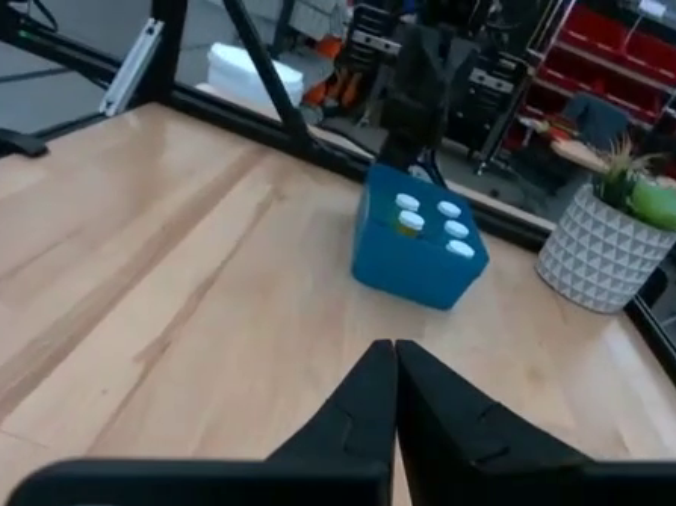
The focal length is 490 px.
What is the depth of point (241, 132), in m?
0.706
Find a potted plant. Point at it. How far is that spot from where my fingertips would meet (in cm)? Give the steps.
Where the fingertips would meet: at (392, 357), depth ≈ 10.9 cm
Potted plant: at (625, 219), depth ≈ 56.7 cm
Ahead = object depth − fingertip depth = 56.7 − 10.9 = 45.8 cm
Right of the fingertips ≈ 31.6 cm
Down from the fingertips ≈ -8.2 cm
Distance = √(ahead² + right² + down²) = √(45.8² + 31.6² + (-8.2)²) = 56.2 cm
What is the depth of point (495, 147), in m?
3.726
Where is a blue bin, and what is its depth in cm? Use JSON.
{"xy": [404, 265], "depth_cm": 46.2}
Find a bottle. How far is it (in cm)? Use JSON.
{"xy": [410, 219], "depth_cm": 49.0}
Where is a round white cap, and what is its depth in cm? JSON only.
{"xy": [457, 248], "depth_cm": 47.1}
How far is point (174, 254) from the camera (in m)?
0.413
